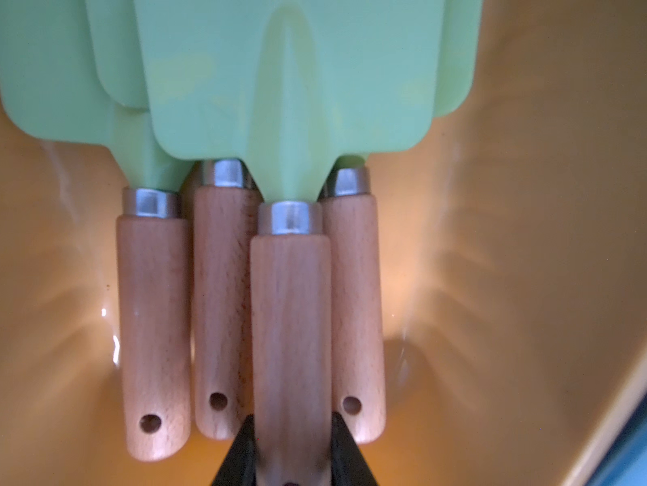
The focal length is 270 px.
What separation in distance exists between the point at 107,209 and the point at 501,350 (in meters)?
0.142

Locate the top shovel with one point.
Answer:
(290,294)

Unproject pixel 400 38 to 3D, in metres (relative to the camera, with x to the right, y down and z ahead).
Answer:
(0.019, -0.048, 0.074)

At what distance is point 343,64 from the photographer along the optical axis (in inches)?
2.87

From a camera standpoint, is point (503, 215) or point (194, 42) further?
point (503, 215)

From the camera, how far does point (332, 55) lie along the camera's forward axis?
0.072m

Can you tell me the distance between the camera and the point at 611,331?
0.206 feet

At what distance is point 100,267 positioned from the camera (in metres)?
0.099

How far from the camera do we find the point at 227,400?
89mm

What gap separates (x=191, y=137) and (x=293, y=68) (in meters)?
0.032

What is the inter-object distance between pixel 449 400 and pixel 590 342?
5.3 cm

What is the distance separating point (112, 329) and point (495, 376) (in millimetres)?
147

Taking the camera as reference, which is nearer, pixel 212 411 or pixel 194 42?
pixel 194 42

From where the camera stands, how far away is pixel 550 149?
7.8 cm

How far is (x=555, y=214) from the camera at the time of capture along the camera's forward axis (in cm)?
7.6

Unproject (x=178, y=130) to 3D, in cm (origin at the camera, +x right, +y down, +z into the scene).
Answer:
(-4.0, -2.8, 7.1)

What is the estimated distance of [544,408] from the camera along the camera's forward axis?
2.93 inches
